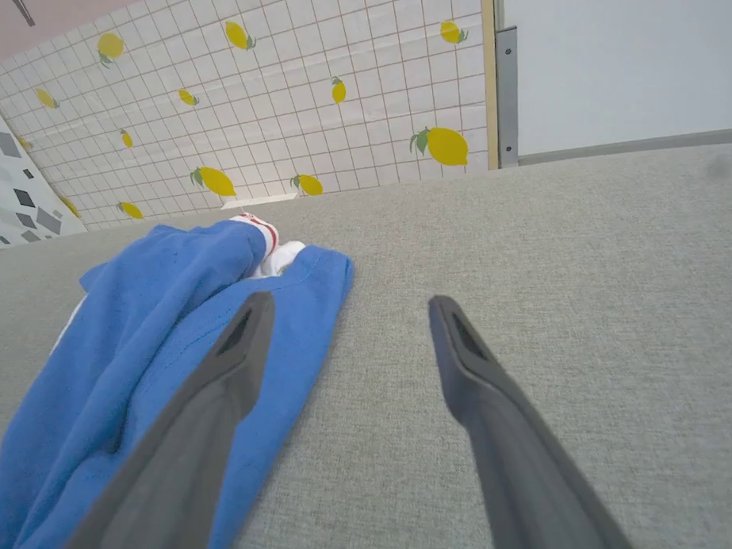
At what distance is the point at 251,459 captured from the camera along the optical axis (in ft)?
0.56

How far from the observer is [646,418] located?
0.553ft

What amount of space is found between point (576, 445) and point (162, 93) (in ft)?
3.38

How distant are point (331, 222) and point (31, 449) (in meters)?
0.26

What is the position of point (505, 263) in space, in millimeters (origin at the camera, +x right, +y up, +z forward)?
(90, 7, 259)

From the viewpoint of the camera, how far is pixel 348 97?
2.669 feet

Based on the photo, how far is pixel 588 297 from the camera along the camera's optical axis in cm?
22.4

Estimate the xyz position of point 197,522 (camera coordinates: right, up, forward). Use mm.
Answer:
(-27, -40, 61)

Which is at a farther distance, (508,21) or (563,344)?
(508,21)

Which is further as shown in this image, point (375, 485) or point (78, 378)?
point (78, 378)

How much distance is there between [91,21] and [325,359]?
39.83 inches

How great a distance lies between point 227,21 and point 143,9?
19.0 cm

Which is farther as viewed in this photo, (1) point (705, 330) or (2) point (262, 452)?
(1) point (705, 330)

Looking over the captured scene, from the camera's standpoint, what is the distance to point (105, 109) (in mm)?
923

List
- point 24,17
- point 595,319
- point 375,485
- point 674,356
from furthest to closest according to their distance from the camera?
1. point 24,17
2. point 595,319
3. point 674,356
4. point 375,485

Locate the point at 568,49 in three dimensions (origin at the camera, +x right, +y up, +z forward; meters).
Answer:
(0.433, 0.482, 0.848)

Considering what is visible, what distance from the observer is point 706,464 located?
15.2 cm

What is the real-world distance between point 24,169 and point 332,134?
987mm

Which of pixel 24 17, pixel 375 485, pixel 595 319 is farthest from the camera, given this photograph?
pixel 24 17

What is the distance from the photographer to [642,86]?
2.843ft

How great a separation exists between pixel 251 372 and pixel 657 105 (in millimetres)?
1116

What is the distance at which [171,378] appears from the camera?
0.599ft

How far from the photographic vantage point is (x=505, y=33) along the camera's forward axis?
0.83 m
